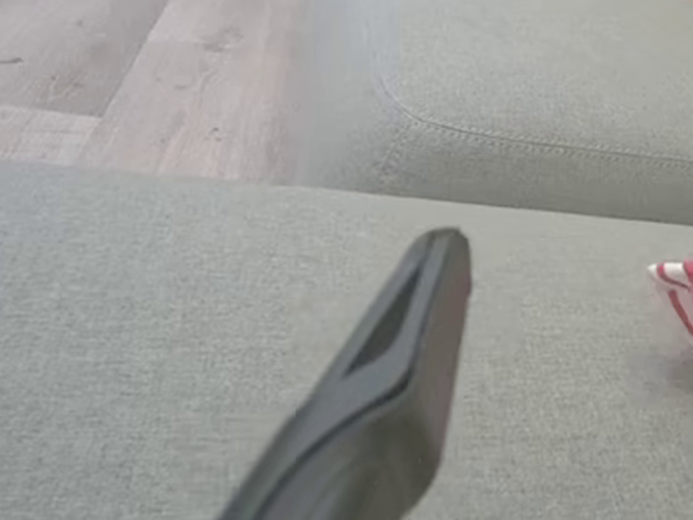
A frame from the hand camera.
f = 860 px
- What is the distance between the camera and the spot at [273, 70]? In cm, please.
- Close to 152.3cm.
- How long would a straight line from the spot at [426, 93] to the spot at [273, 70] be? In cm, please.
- Roughly 88.8cm in a straight line.
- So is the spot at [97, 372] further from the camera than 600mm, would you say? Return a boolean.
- False
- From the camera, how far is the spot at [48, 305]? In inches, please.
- Its depth is about 13.7in.
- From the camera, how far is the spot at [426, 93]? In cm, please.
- Estimated at 67.4cm.
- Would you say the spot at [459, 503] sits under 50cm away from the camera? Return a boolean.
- True
